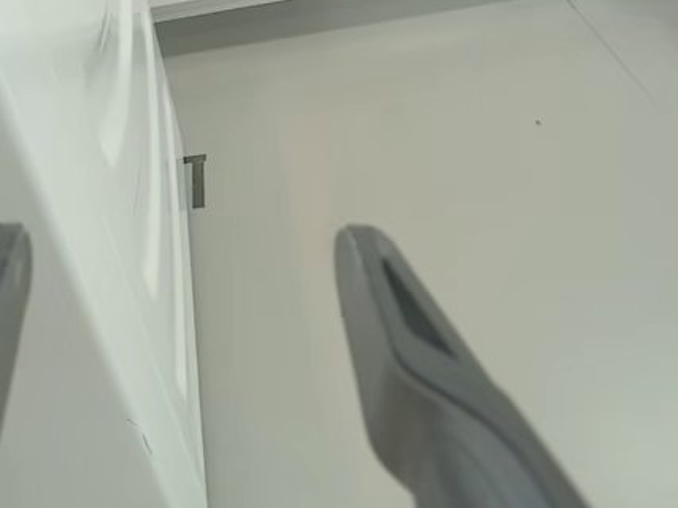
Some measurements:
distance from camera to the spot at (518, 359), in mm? 557
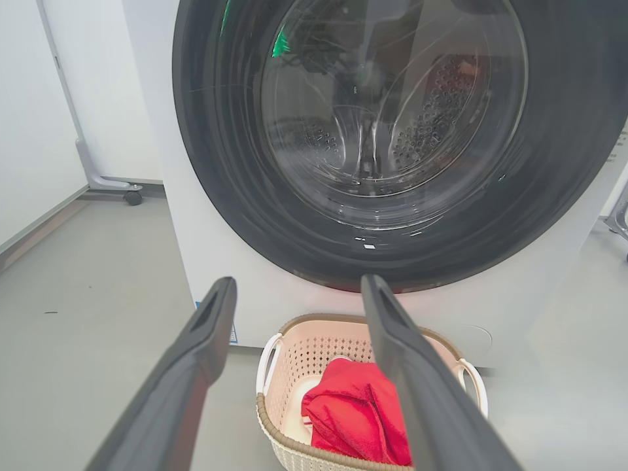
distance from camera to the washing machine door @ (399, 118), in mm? 381
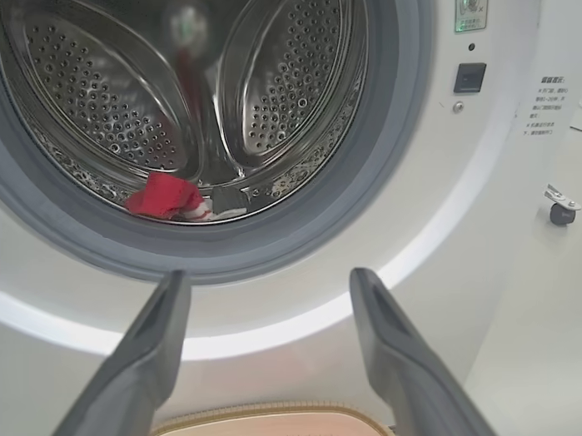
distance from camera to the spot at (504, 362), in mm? 617
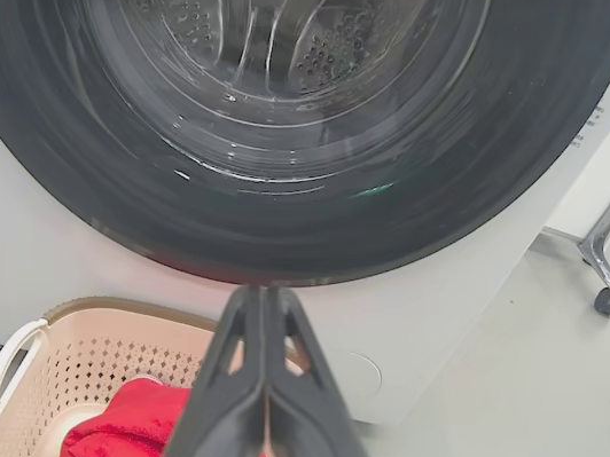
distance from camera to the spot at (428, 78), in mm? 418
